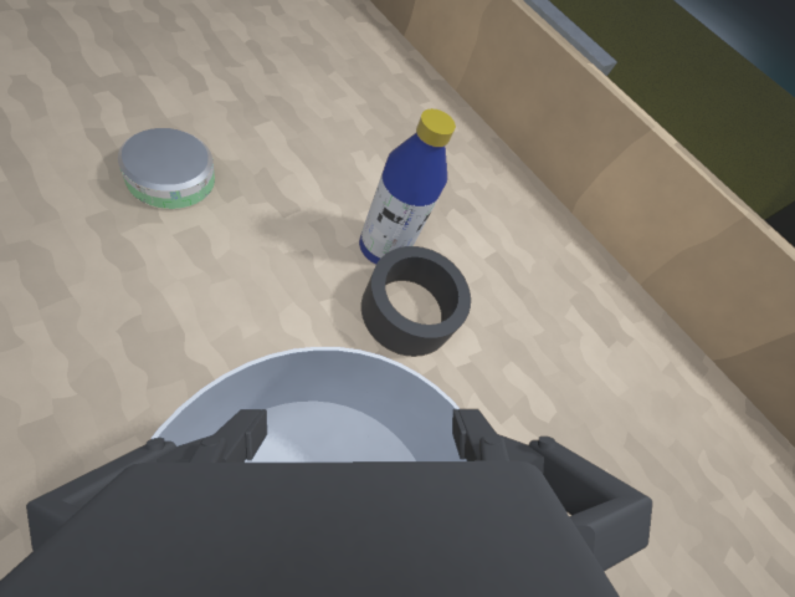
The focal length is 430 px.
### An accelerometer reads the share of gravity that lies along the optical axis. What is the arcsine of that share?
56 degrees

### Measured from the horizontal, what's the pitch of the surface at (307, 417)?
0 degrees

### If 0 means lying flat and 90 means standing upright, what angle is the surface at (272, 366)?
90 degrees

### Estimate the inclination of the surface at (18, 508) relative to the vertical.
90 degrees

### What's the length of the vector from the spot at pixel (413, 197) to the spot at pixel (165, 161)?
25.0cm

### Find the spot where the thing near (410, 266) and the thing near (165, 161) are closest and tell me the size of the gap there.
19.3cm

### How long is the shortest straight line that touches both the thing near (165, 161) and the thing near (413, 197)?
16.5cm

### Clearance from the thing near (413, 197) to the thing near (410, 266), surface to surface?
0.5cm

